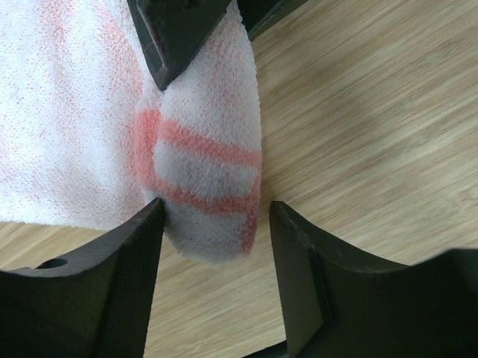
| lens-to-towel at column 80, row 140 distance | 15.5 cm |
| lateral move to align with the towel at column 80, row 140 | left 7.0 cm |
